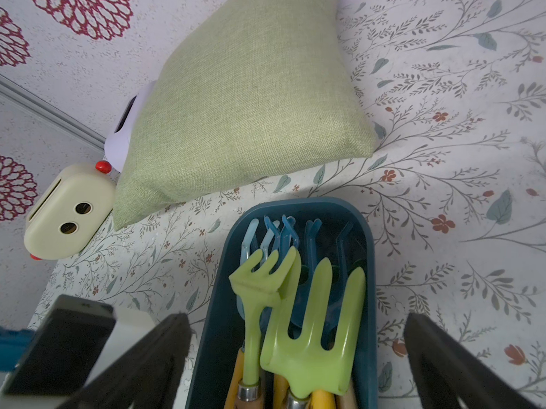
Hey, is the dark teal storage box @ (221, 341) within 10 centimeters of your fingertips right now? no
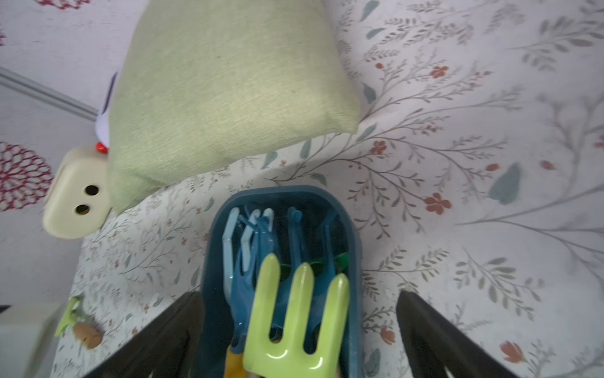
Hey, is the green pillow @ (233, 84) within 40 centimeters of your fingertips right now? yes
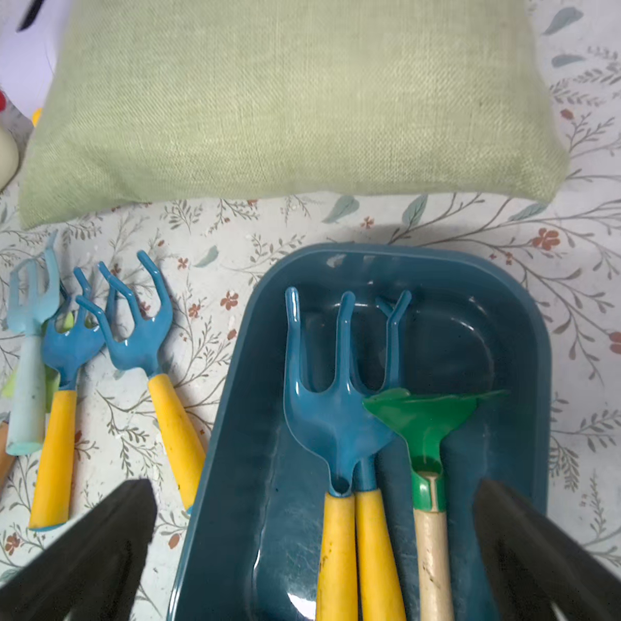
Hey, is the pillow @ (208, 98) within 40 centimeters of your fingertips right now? yes
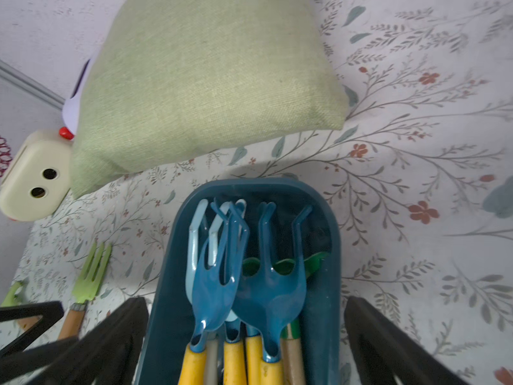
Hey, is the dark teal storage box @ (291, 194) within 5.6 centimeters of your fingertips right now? no
